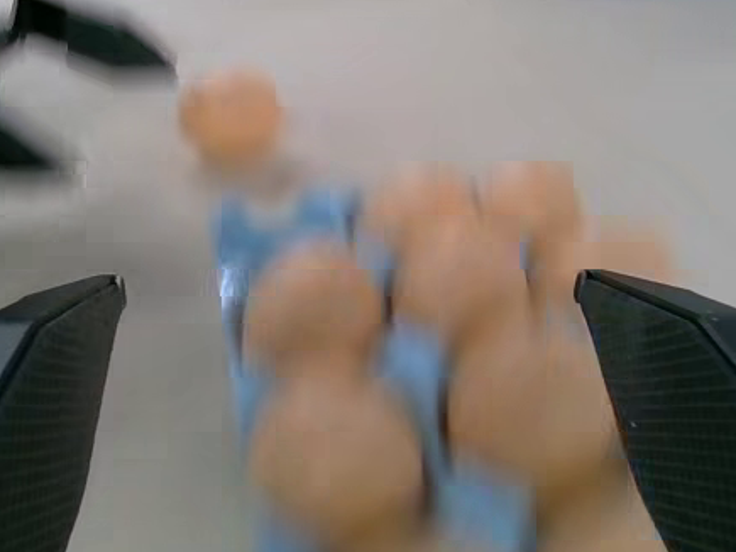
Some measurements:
Please report how much more distance separates the camera from the point at (26, 19) than from the point at (34, 314). (Unit: metres)
0.178

I need to know which is nearer the camera, the point at (80, 325) or the loose egg near (232, 115).
point at (80, 325)

Does the point at (247, 383) lie beyond 0.1 m of the camera? Reply YES or NO.
YES

Estimate the real-world distance between the point at (63, 298) and the loose egg near (232, 115). (Unit: metres)
0.240

As seen in the photo, which lies farther from the camera: the point at (711, 358) or the point at (466, 320)?
point at (466, 320)

If I'm looking through this camera, how far away is the point at (63, 298), in metres?
0.084

